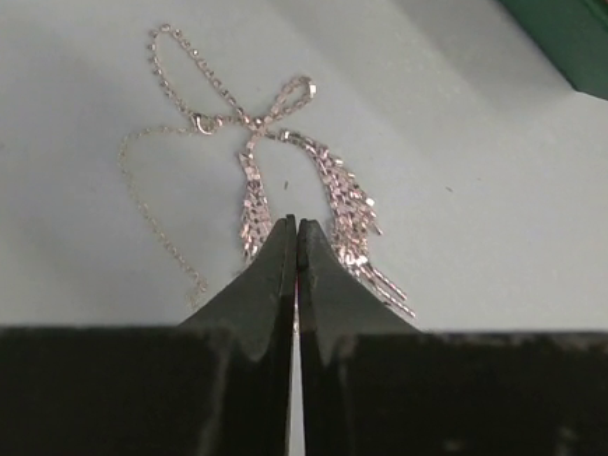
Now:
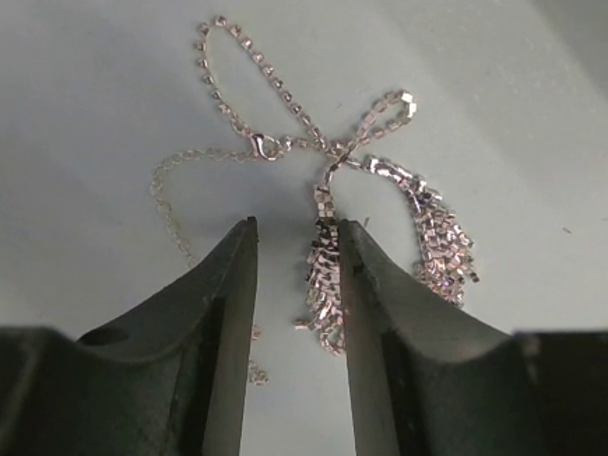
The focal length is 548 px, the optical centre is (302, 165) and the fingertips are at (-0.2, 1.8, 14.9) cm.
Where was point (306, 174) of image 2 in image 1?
[235, 145]
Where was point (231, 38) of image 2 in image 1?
[173, 40]
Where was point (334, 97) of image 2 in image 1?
[253, 83]
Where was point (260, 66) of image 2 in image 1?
[196, 60]
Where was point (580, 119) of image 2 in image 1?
[446, 96]
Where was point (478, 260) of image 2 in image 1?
[379, 216]
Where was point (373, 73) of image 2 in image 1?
[282, 64]
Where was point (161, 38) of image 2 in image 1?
[123, 42]
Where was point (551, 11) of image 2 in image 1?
[411, 12]
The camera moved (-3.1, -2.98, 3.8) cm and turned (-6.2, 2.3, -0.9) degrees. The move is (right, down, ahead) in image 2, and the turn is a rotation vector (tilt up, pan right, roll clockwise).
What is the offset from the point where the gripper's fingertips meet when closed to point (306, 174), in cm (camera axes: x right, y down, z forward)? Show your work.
Match in image 1: (235, 145)
Lens distortion: small
Without the rotation = (235, 145) rotated by (6.2, -2.3, 0.9) degrees = (213, 84)
Shift in x = 213 − 306 = -93 px
Pixels from centre = 213 − 302 = -89 px
Depth = (focal length × move right − pixels from centre × move ahead) / shift = (548 × (-3.1) − (-89) × 3.8) / (-93) = (-1698.8 − (-338.2)) / (-93) = -1360.6 / (-93) = 14.6 cm
Right of the camera = (x − centre x) × depth / focal length = (306 − 302) × 14.6 / 548 = 0.1 cm
Down from the camera = (y − centre y) × depth / focal length = (174 − 165) × 14.6 / 548 = 0.2 cm
Offset = (right, down, depth) − fingertips = (0.1, 0.2, 14.6) − (-0.2, 1.8, 14.9) = (0.3, -1.6, -0.3) cm
Would the fingertips close on that exact spot? maybe
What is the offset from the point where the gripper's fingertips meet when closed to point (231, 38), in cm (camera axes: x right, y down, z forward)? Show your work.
Match in image 1: (173, 40)
Lens distortion: small
Without the rotation = (173, 40) rotated by (6.2, -2.3, 0.9) degrees = (148, -28)
Shift in x = 148 − 231 = -83 px
Pixels from centre = 148 − 302 = -154 px
Depth = (focal length × move right − pixels from centre × move ahead) / shift = (548 × (-3.1) − (-154) × 3.8) / (-83) = (-1698.8 − (-585.2)) / (-83) = -1113.6 / (-83) = 13.4 cm
Right of the camera = (x − centre x) × depth / focal length = (231 − 302) × 13.4 / 548 = -1.7 cm
Down from the camera = (y − centre y) × depth / focal length = (38 − 165) × 13.4 / 548 = -3.1 cm
Offset = (right, down, depth) − fingertips = (-1.7, -3.1, 13.4) − (-0.2, 1.8, 14.9) = (-1.5, -4.9, -1.5) cm
Would the fingertips close on that exact spot? no
